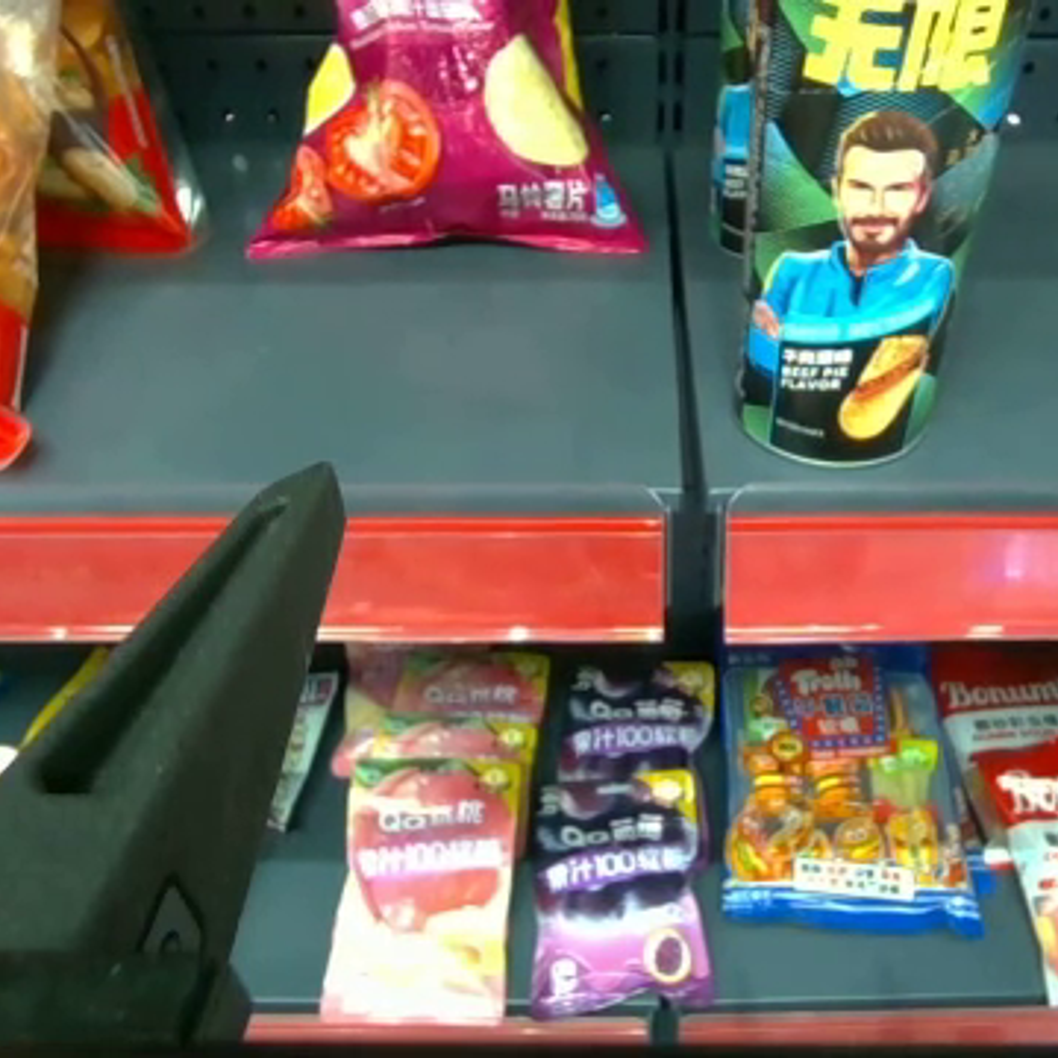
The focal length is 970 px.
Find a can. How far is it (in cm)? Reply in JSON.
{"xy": [880, 72], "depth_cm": 22.5}
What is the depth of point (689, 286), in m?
0.393
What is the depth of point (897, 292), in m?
0.262
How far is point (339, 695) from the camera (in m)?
0.738
